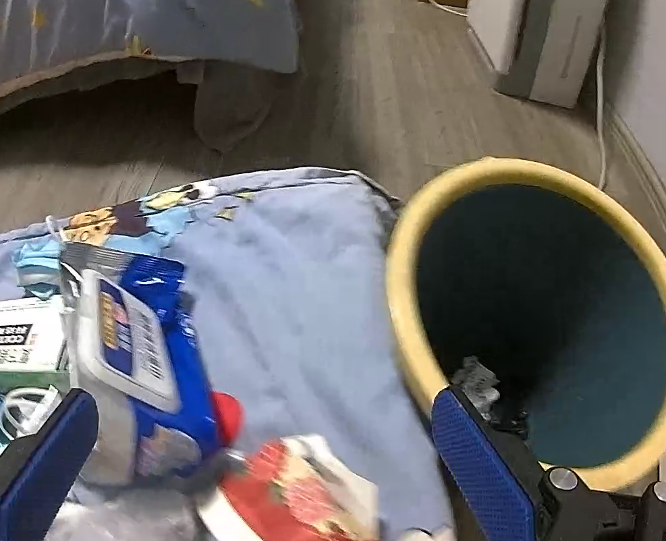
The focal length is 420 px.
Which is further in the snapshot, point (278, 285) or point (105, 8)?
point (105, 8)

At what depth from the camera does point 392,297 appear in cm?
24.4

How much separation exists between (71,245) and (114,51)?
53.7 centimetres

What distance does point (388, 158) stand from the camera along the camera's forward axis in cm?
72.3

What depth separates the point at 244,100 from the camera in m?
0.71

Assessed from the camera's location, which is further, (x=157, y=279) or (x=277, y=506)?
(x=157, y=279)

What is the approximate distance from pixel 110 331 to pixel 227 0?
0.53 meters

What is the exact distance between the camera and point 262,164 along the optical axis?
706 mm

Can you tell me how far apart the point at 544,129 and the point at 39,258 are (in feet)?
3.11

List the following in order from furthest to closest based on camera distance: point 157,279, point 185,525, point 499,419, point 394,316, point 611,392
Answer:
point 499,419 → point 611,392 → point 157,279 → point 394,316 → point 185,525

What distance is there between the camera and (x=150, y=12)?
501mm

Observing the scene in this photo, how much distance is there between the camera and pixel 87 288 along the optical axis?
0.650 ft

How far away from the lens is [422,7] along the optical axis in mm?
1224

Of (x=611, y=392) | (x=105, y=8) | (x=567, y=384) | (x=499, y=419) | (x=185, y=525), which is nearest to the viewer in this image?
(x=185, y=525)

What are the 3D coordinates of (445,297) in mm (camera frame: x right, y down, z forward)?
(111, 26, 400)

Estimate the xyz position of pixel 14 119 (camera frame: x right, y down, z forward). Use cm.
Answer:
(-85.2, -43.2, 83.6)

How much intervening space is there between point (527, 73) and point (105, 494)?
105.9 cm

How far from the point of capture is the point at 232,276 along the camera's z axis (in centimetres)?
28.4

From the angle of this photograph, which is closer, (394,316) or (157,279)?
(394,316)

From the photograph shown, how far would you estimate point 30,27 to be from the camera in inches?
20.41

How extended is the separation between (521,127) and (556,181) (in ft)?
1.94

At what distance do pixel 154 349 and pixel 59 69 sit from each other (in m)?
0.70

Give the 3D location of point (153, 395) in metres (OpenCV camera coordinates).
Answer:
(-0.084, 0.060, 0.178)
